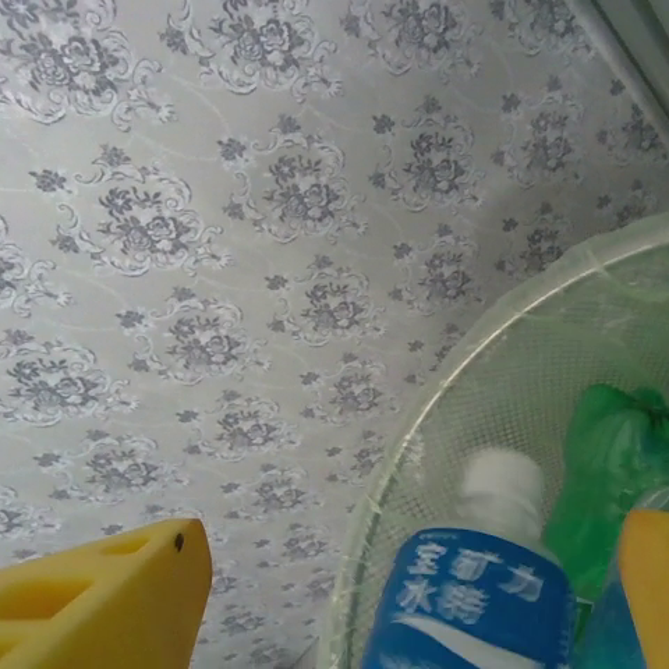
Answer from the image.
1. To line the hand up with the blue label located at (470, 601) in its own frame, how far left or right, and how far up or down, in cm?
right 1.7; down 6.7
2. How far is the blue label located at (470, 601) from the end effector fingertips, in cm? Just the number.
8.1
